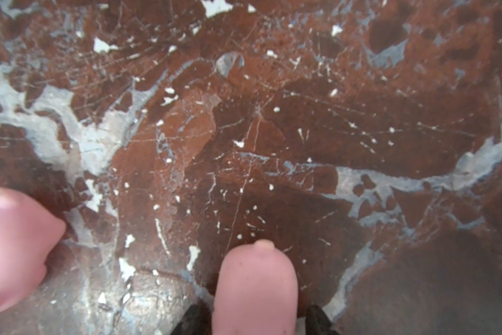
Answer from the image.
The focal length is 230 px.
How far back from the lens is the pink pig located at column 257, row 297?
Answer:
3.4 inches
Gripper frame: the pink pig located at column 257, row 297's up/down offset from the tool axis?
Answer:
0.5 inches up
